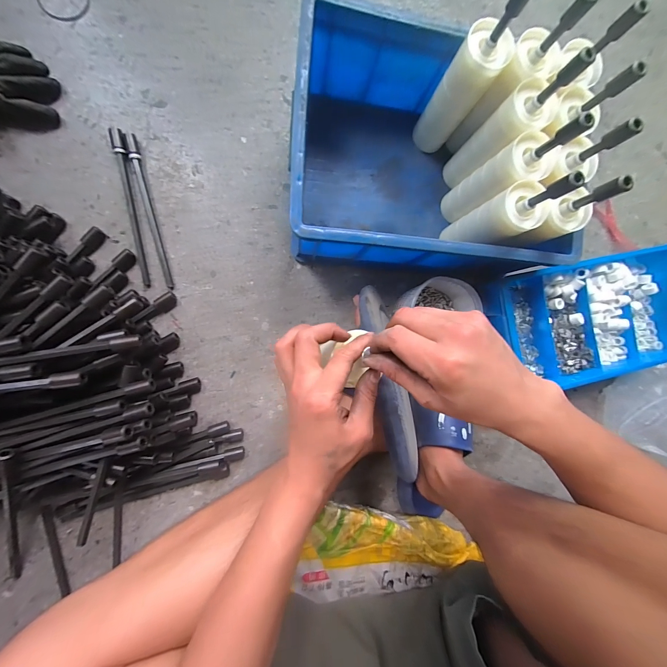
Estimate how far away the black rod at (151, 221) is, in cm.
44.8
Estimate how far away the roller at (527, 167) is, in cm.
41.5
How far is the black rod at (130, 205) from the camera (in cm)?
44.8
